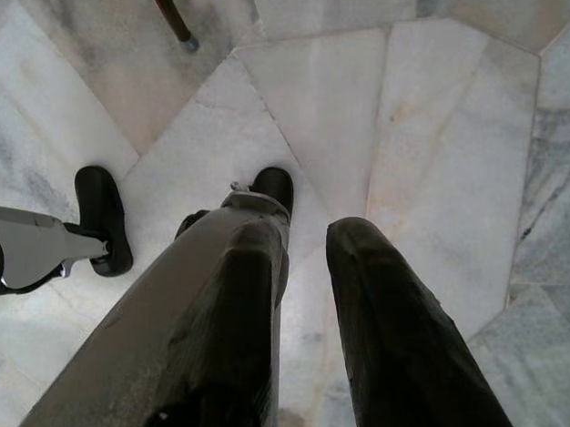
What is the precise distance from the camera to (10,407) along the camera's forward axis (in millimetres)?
753

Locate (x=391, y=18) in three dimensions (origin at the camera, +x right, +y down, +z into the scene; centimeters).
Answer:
(16.8, -30.6, 56.7)

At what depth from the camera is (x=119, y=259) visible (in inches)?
25.09

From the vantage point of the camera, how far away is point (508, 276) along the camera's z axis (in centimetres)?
63.8

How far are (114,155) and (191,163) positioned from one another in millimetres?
136

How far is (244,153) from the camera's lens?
0.618 metres

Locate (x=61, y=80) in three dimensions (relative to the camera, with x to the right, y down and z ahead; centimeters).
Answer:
(-37.6, -22.4, 60.6)

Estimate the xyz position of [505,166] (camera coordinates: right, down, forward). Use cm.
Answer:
(36.7, -7.9, 60.4)

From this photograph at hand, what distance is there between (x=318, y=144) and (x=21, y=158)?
521 mm

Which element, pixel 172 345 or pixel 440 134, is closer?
pixel 172 345

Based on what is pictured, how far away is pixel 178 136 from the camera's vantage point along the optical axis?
0.619 meters

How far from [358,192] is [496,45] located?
0.314 meters

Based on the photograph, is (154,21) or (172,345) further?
(154,21)

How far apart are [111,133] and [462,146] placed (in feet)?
1.938

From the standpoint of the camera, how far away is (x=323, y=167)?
616 millimetres

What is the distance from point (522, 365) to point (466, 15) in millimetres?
617

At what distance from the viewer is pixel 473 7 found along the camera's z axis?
0.560 meters

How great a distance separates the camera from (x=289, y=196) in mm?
600

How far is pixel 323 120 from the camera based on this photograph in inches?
23.69

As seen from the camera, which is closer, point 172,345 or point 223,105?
point 172,345

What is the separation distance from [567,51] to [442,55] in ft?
0.628
